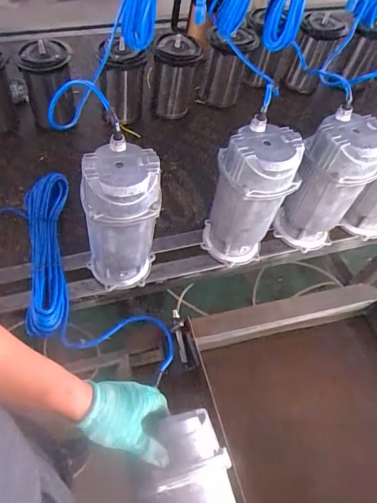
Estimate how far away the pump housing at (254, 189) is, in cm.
75.6
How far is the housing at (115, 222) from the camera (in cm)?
70.5
